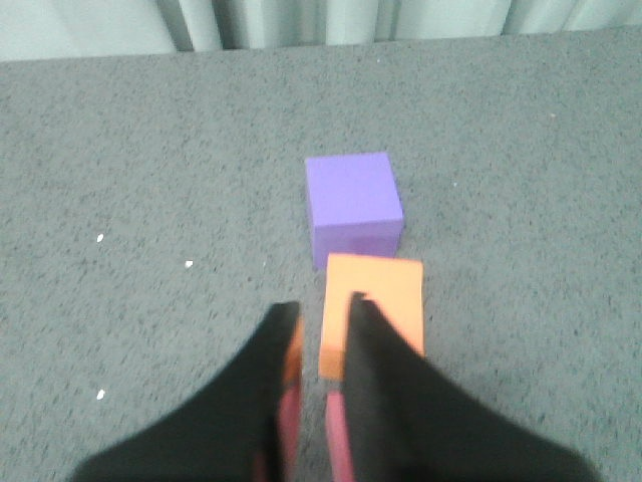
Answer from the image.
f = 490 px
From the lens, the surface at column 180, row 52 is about 52 centimetres away.
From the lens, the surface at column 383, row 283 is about 30 centimetres away.
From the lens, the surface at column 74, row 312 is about 35 centimetres away.
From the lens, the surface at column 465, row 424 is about 6 centimetres away.
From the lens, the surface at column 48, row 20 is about 48 centimetres away.
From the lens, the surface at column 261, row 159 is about 44 centimetres away.
